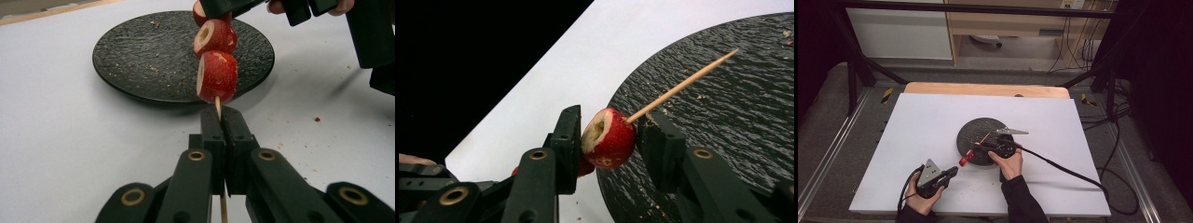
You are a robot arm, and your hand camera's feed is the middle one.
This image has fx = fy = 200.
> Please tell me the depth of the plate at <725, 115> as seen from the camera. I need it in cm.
15.0 cm
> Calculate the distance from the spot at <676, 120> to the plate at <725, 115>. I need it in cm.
3.6 cm
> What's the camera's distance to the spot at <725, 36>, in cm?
18.1 cm
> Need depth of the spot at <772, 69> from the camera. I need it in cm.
14.8 cm
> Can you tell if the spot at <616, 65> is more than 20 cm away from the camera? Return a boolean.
true
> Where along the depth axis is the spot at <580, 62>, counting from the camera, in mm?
347 mm
